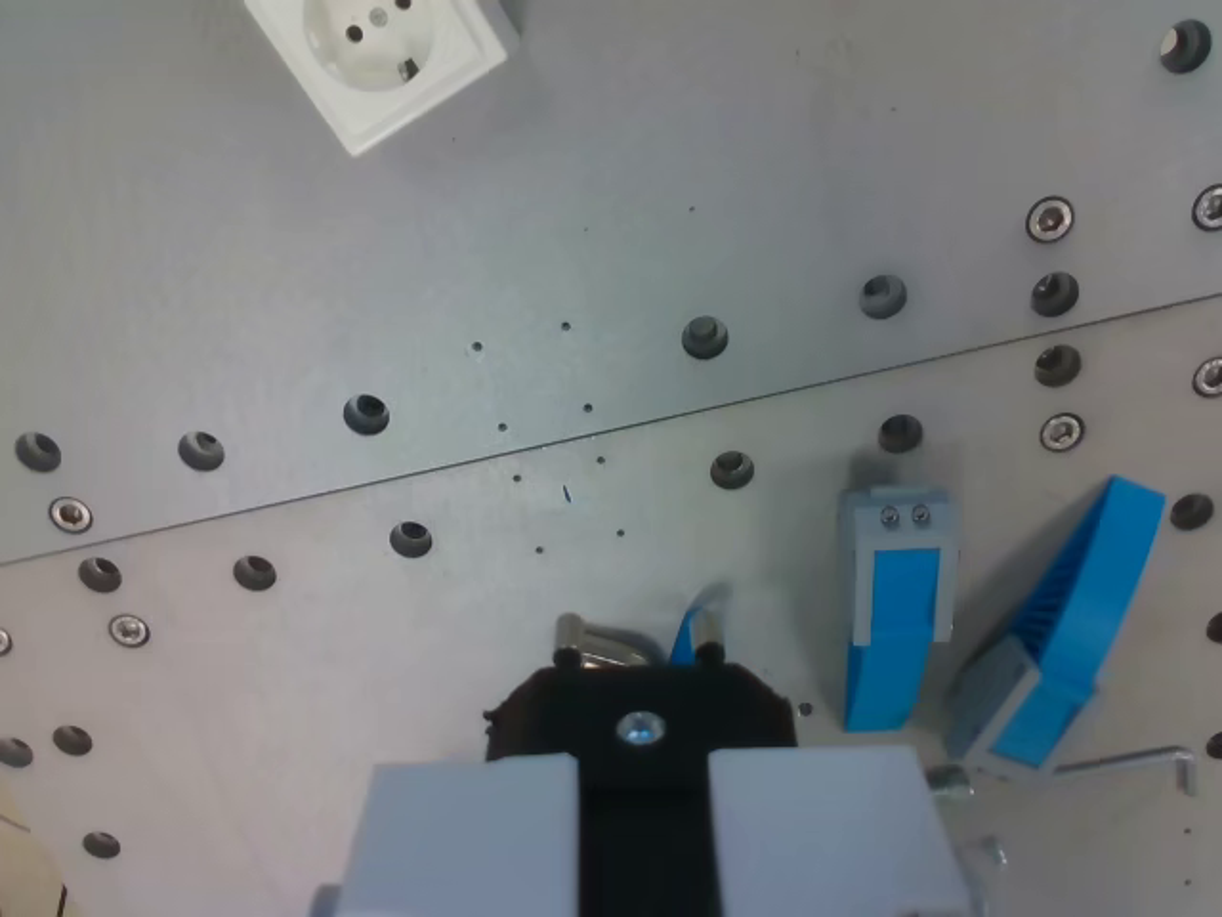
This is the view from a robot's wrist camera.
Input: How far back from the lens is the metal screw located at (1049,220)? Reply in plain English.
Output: The camera is 0.443 m from the metal screw located at (1049,220).
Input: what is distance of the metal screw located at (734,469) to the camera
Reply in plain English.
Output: It's 0.486 m away.
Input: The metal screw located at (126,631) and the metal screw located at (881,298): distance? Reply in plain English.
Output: Just about 0.352 m.
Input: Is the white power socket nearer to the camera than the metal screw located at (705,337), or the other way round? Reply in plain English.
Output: The white power socket is nearer the lens.
